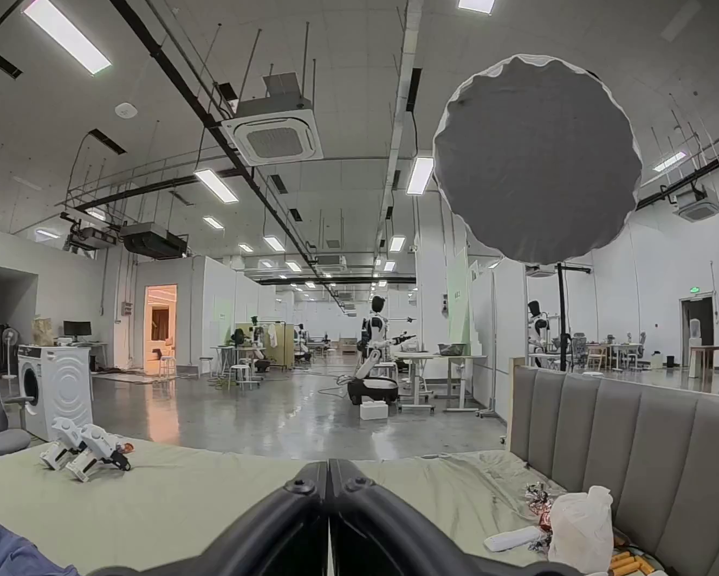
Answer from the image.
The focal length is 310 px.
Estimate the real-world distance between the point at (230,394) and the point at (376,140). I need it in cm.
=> 591 cm
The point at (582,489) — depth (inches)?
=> 23 in
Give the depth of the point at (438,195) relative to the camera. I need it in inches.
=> 268 in
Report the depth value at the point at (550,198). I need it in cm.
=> 104 cm
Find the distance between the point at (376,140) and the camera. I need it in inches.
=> 251 in
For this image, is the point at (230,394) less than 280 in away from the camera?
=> yes
